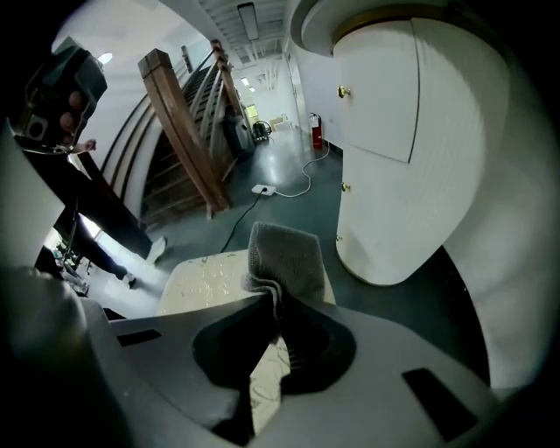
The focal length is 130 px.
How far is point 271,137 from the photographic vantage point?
2.82 m

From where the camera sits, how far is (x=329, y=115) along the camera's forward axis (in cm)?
125.1

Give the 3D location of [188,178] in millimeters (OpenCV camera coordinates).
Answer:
(-917, -462, 1125)

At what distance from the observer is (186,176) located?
45.02 inches

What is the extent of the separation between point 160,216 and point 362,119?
1795 mm

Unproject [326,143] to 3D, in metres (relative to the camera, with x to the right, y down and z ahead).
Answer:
(0.640, -1.122, 1.599)

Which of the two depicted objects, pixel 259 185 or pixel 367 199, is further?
pixel 259 185

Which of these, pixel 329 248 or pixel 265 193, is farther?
pixel 265 193

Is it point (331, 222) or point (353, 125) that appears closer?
point (353, 125)

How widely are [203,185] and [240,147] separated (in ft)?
4.16

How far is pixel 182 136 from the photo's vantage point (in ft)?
2.05

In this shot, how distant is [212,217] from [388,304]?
1.24 m

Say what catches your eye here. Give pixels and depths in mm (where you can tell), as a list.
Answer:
- power strip (260, 189): 1129 mm
- folded cloth (284, 255)
- large white curved panel (395, 174): 179 mm
- dark green floor (288, 174): 1278 mm
- wooden staircase (184, 131): 610 mm
- cushion (206, 281)

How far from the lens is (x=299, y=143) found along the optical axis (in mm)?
2015

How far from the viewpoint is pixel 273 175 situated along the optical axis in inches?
52.21

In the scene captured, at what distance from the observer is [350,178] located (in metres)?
0.30

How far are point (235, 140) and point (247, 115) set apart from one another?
4.247 feet

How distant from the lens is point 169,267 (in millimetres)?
753
